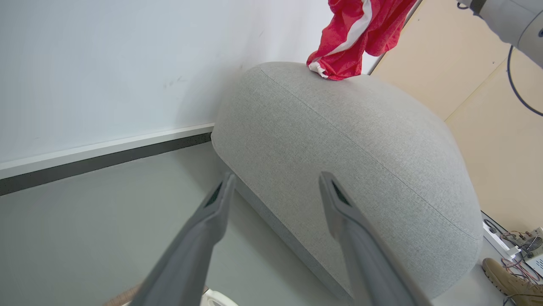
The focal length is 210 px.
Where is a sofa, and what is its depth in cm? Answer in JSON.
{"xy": [340, 148], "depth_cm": 34.6}
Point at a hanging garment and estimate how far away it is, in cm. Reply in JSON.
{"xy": [356, 42], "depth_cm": 38.6}
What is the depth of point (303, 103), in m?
0.378
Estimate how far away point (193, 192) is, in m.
0.528
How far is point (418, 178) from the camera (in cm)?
32.2
